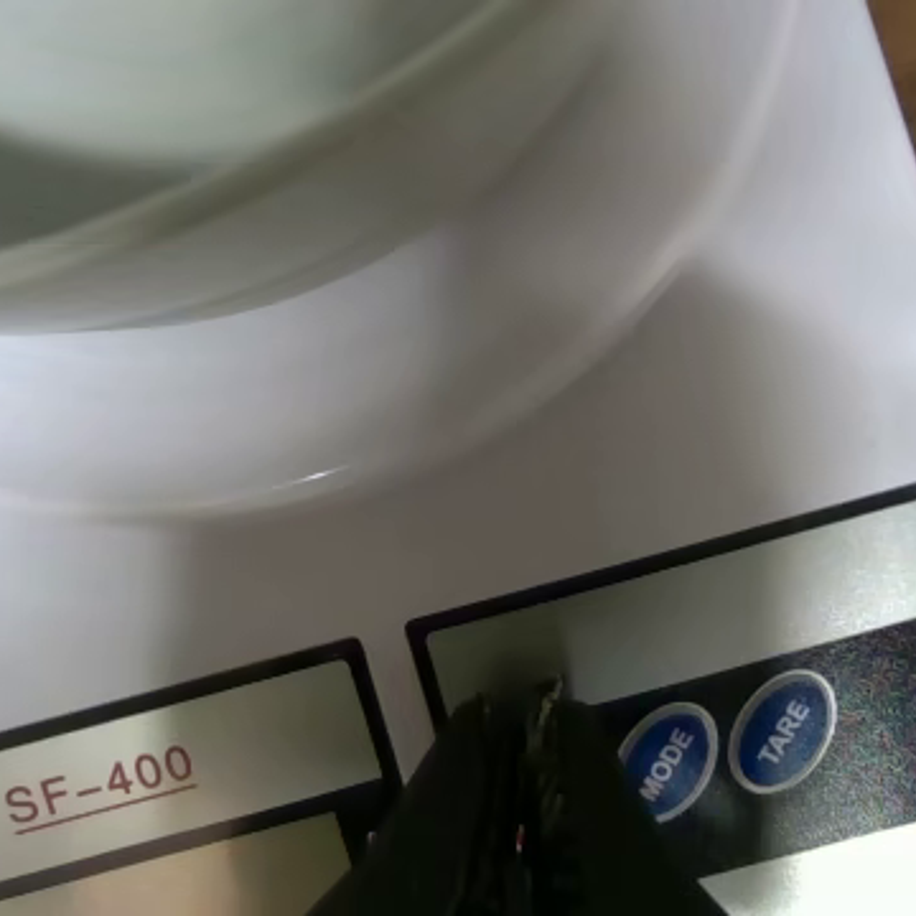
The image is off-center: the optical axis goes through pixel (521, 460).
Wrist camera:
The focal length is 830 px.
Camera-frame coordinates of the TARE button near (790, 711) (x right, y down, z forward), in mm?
(31, 30, 97)
